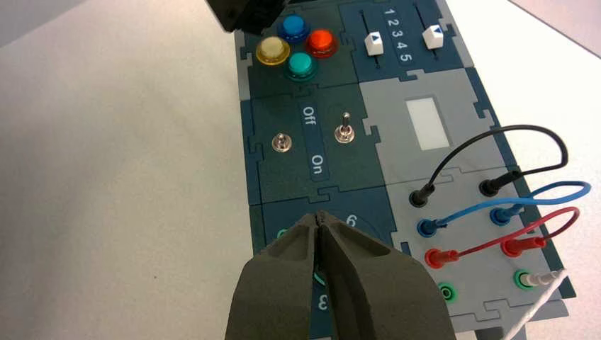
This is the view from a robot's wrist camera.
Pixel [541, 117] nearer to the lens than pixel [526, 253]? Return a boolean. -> false
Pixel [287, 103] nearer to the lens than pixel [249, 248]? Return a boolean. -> true
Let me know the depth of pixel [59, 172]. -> Pixel [59, 172] sits about 36 centimetres away.
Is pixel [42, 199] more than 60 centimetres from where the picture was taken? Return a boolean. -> false
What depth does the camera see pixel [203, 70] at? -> It's 40 centimetres away.
